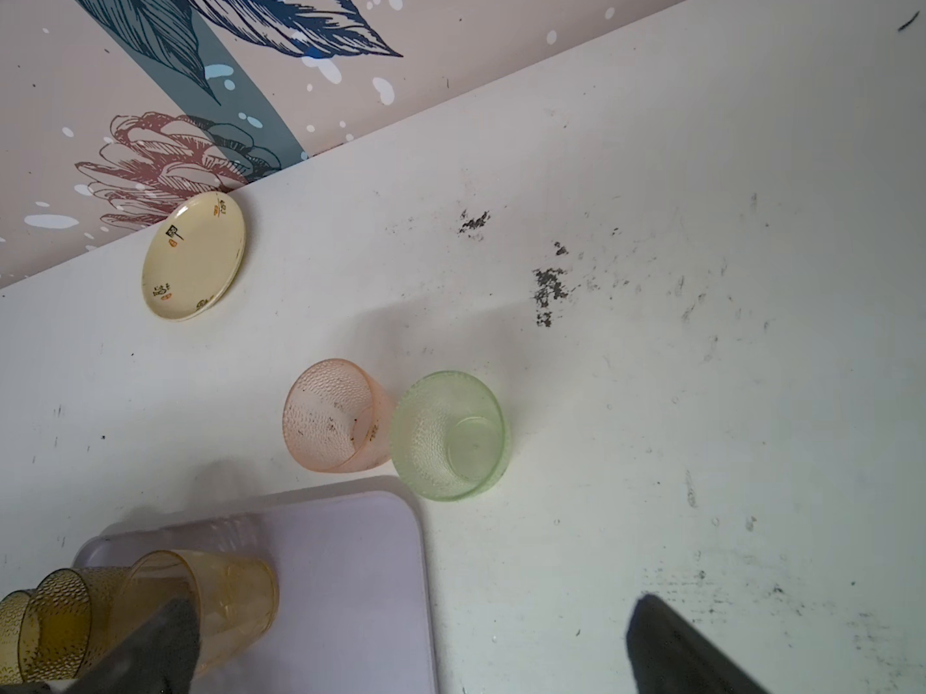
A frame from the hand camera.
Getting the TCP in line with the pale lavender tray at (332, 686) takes sixty-two millimetres left and two hundred fifty-three millimetres down.
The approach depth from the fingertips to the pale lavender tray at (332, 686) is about one hundred twenty-nine millimetres.
